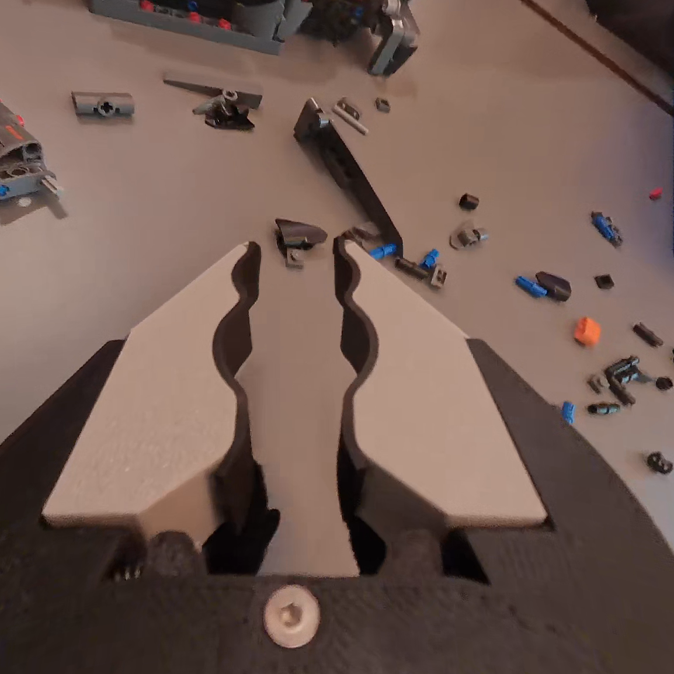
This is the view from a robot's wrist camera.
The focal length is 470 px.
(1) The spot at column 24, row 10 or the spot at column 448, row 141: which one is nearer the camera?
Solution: The spot at column 24, row 10
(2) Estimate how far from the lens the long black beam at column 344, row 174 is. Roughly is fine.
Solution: 9 in
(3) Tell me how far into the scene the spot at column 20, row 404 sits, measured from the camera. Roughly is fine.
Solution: 6 in
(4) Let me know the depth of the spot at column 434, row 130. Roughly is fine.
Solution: 11 in
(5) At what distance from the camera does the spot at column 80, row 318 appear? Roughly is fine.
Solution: 6 in
